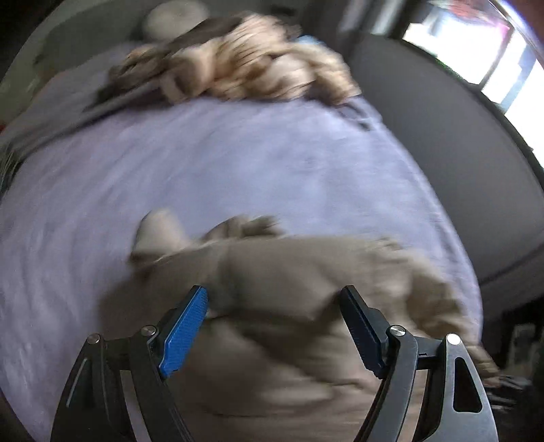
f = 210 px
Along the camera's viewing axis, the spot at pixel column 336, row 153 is 0.433 m out.
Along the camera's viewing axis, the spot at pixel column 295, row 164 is 0.388 m out.
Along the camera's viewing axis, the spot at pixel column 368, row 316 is 0.085 m out.
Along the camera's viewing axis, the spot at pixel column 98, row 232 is 0.234 m out.
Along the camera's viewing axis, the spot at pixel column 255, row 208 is 0.318 m out.
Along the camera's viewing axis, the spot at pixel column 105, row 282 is 0.206 m out.
